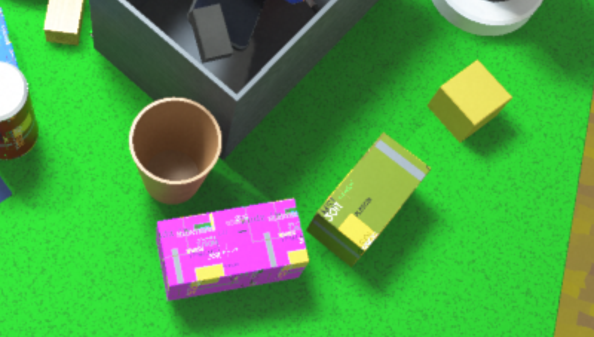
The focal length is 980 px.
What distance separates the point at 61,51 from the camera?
1.099 m

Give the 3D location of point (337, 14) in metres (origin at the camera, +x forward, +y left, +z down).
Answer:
(1.032, -0.042, -0.161)

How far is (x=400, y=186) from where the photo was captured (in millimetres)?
1030

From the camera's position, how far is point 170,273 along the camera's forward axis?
0.961m

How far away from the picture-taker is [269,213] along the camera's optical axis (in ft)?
3.271

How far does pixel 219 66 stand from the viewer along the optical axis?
111.9 cm

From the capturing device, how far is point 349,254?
3.412ft

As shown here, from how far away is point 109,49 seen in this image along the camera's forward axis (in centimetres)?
107.3

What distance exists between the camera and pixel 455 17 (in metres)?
1.166

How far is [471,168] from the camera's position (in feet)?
3.697
